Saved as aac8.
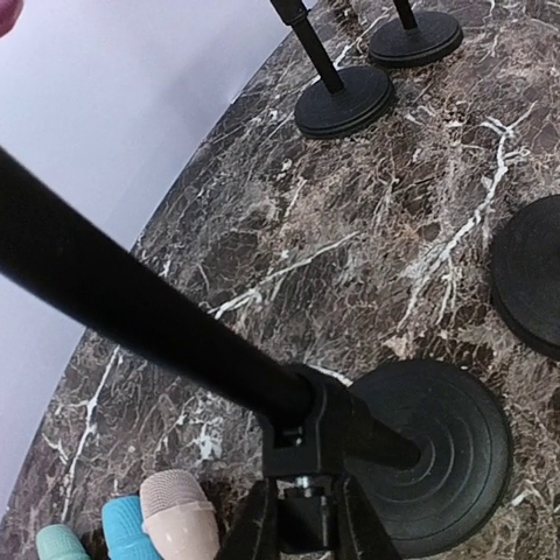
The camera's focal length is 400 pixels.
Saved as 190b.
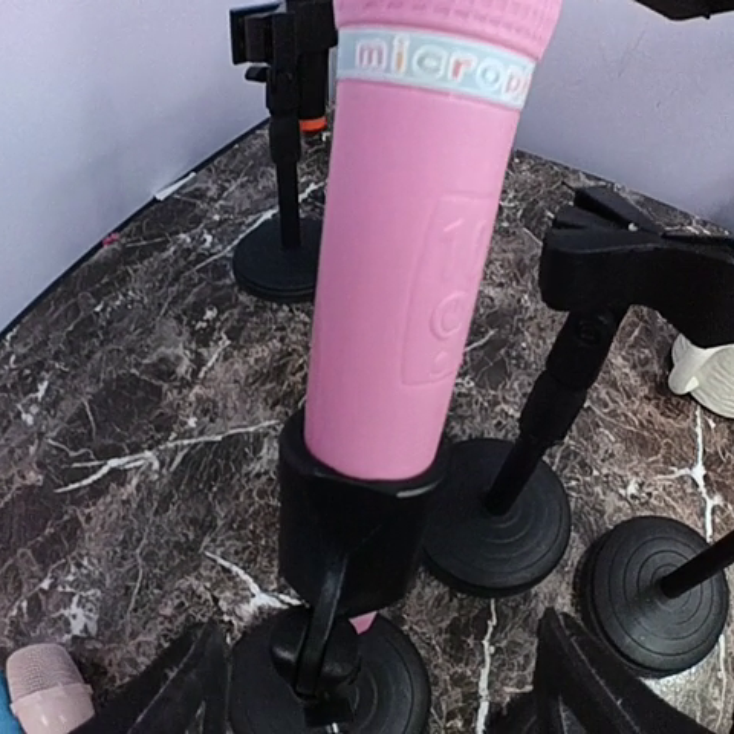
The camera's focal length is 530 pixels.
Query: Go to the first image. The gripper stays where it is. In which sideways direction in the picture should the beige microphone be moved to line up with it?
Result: right
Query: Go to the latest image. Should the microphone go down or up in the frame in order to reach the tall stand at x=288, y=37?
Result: up
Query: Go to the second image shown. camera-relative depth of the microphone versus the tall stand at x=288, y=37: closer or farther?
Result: closer
